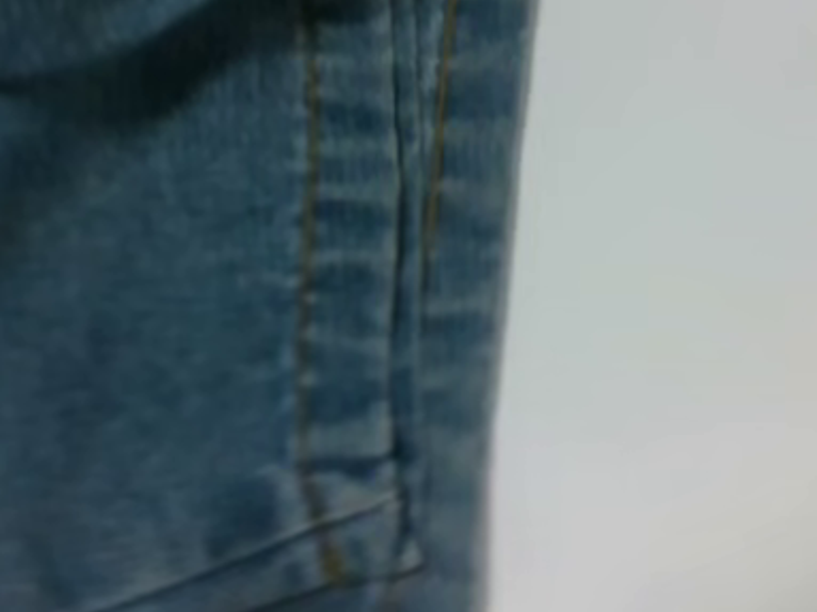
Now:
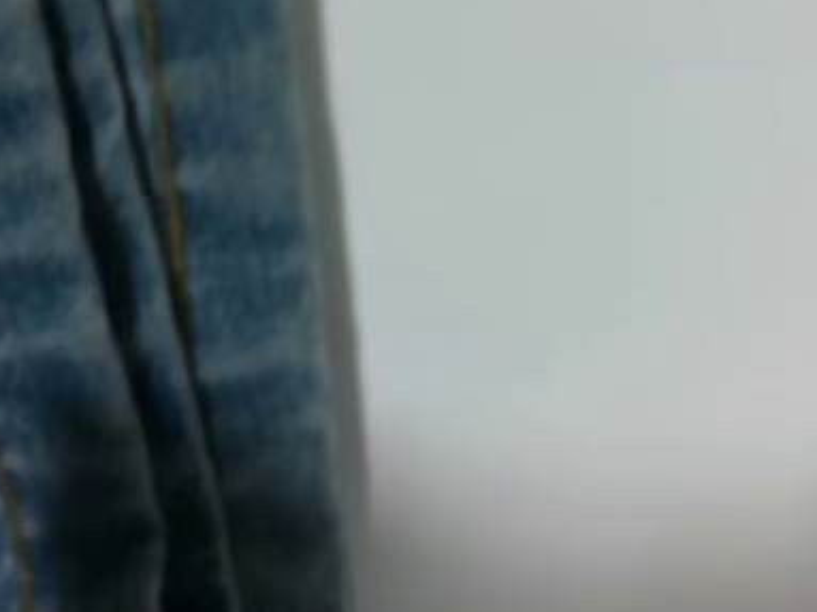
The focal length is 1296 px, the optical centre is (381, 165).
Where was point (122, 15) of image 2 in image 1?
[427, 88]
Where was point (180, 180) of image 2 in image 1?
[441, 187]
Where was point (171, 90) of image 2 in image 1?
[446, 135]
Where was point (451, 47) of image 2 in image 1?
[586, 156]
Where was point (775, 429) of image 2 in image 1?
[727, 429]
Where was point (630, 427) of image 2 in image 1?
[648, 409]
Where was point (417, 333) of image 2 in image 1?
[539, 321]
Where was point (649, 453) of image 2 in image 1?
[657, 429]
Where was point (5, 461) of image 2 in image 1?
[312, 329]
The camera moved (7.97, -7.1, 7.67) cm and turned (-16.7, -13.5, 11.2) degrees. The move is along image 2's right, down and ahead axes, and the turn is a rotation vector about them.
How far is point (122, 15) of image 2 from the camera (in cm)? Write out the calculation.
In image 1: (427, 88)
Lens distortion: small
With the camera's turn undone = (427, 88) rotated by (16.7, 13.5, -11.2) degrees = (697, -360)
Disparity in x = 697 - 122 = 575 px
Pixels from centre = 697 - 381 = 316 px
Depth = (focal length · move right - pixels from centre · move ahead) / disparity = (1296 · 7.97 - 316 · 7.67) / 575 = (10329.12 - 2423.72) / 575 = 7905.4 / 575 = 13.7 cm
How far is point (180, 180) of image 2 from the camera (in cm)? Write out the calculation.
In image 1: (441, 187)
Lens distortion: small
With the camera's turn undone = (441, 187) rotated by (16.7, 13.5, -11.2) degrees = (730, -252)
Disparity in x = 730 - 180 = 550 px
Pixels from centre = 730 - 381 = 349 px
Depth = (focal length · move right - pixels from centre · move ahead) / disparity = (1296 · 7.97 - 349 · 7.67) / 550 = (10329.12 - 2676.83) / 550 = 7652.29 / 550 = 13.9 cm
